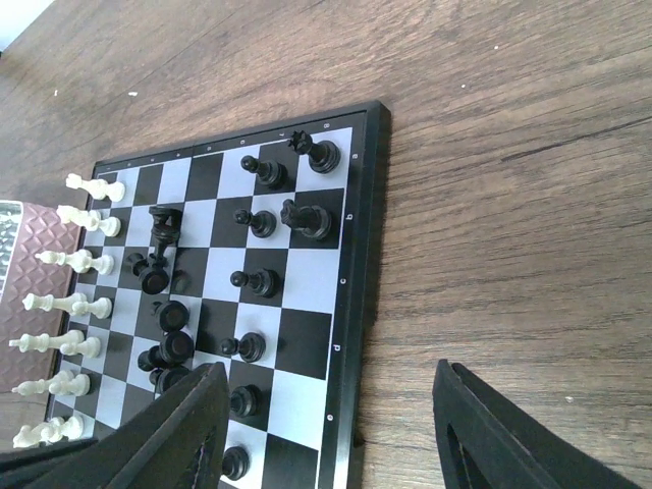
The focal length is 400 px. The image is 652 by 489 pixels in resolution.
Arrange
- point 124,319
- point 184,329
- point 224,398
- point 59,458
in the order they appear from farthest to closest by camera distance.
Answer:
point 124,319 → point 184,329 → point 59,458 → point 224,398

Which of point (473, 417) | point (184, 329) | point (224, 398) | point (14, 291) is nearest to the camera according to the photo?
point (473, 417)

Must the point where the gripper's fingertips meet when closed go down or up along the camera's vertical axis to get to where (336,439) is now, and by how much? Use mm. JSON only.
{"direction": "down", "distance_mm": 55}

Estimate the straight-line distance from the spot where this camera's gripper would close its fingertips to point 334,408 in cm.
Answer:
9.8

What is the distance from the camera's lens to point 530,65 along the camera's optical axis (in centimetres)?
17.9

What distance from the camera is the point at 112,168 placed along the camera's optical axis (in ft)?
1.105

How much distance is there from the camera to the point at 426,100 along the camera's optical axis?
20.5cm

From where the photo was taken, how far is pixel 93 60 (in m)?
0.439

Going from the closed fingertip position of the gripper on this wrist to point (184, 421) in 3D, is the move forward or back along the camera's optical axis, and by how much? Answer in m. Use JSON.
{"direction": "back", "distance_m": 0.025}

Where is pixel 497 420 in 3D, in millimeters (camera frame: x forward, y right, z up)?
(65, 29, -29)

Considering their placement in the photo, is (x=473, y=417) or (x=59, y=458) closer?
(x=473, y=417)

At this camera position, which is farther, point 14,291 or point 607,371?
point 14,291

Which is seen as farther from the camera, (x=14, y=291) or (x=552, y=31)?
(x=14, y=291)

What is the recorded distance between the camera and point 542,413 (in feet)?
0.503

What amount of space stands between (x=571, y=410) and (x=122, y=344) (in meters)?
0.272

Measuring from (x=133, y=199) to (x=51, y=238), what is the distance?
117mm

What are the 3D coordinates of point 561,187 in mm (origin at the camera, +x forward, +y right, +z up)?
(164, 99, 23)

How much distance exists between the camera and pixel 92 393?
0.292m

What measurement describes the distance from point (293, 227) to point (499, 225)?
9.2 centimetres

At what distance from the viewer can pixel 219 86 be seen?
30.3 centimetres

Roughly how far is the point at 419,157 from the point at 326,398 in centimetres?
12.7

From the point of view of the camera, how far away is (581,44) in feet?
0.555

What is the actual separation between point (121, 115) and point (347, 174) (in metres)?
0.286

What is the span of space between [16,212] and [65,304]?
233 millimetres

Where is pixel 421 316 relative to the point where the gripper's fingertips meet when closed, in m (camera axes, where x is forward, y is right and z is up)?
(0.091, 0.044, 0.001)

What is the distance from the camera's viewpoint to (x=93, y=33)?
0.452 m

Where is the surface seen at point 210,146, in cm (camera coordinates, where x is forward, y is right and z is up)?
(27.0, -7.7, 6.7)
